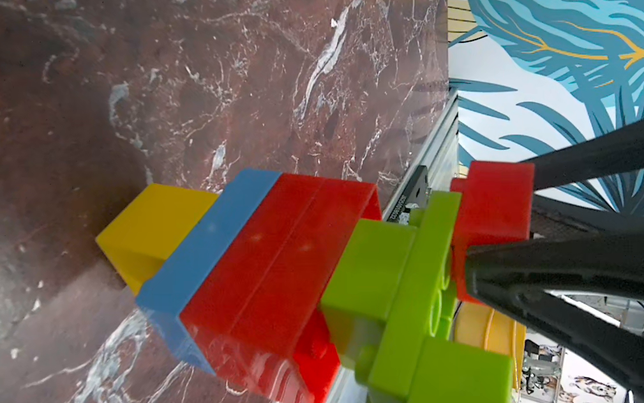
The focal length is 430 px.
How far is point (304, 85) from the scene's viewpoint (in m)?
0.287

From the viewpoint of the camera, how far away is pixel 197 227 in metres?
0.150

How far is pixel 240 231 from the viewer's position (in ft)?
0.472

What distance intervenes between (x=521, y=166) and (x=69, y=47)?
0.157 meters

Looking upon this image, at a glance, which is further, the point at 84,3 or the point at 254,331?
the point at 84,3

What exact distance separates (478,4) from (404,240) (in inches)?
23.89

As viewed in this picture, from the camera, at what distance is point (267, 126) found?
10.07 inches

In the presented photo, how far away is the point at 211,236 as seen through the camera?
145 mm

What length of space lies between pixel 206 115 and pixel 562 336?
0.170 m

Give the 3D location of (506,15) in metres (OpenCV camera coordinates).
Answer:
(0.266, -0.252, 0.614)

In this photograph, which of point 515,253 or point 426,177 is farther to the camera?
point 426,177

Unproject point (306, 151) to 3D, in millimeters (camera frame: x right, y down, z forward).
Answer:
(-11, -34, 301)

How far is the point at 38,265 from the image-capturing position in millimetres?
148

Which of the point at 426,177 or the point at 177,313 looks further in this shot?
the point at 426,177

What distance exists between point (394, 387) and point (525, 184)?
7.2 cm

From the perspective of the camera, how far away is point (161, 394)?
0.677ft

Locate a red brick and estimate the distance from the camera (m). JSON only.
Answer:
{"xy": [494, 201], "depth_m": 0.128}

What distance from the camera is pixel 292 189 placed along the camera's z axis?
0.501 feet
